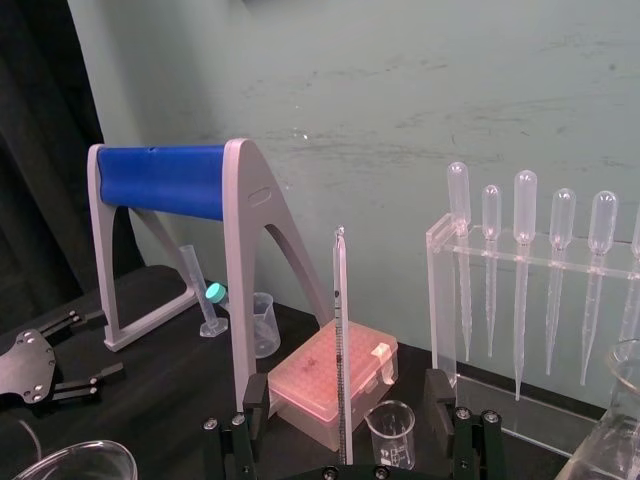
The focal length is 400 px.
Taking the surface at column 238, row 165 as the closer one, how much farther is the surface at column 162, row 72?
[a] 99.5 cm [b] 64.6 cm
b
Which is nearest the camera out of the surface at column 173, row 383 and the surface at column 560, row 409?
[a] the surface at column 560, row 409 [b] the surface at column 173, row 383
a
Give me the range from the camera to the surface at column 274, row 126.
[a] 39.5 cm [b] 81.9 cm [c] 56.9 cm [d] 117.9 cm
b
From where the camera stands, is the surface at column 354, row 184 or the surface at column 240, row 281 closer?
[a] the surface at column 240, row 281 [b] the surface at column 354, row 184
a
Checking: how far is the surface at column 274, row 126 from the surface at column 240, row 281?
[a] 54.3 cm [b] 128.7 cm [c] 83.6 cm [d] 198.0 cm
a
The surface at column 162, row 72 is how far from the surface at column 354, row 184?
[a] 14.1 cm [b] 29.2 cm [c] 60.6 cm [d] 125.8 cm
c
